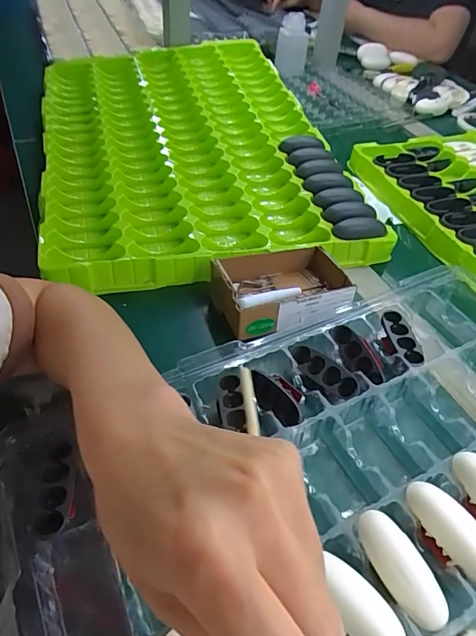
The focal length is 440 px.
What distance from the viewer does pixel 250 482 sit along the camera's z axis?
129 mm

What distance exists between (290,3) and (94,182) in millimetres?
1007

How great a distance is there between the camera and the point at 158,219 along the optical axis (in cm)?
51.4

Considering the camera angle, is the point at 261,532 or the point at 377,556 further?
the point at 377,556

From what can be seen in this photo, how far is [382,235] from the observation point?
50.1cm

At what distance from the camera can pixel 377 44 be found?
103.4cm

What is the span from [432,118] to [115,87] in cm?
58.5

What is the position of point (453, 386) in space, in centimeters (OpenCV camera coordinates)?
(19.4, 6.2, 39.5)

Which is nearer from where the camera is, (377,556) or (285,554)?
(285,554)

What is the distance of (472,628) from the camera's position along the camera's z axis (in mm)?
252

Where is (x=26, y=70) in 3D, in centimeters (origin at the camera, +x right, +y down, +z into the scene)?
(-36.7, -42.9, 76.3)

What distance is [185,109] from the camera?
0.69m

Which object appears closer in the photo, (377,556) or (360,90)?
(377,556)

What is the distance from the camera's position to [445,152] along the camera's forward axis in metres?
0.69

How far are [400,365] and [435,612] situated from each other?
0.18 metres

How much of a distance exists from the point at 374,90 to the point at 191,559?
923mm

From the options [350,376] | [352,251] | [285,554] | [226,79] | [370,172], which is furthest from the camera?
[226,79]

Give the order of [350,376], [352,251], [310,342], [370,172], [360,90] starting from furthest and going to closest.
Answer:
[360,90] → [370,172] → [352,251] → [310,342] → [350,376]

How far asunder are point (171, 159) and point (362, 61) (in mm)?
698

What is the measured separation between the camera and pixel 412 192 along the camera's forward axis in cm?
58.0

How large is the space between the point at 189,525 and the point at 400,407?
0.31 metres

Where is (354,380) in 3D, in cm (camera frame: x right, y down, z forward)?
(9.3, 5.0, 35.0)

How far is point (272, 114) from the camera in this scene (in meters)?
0.72
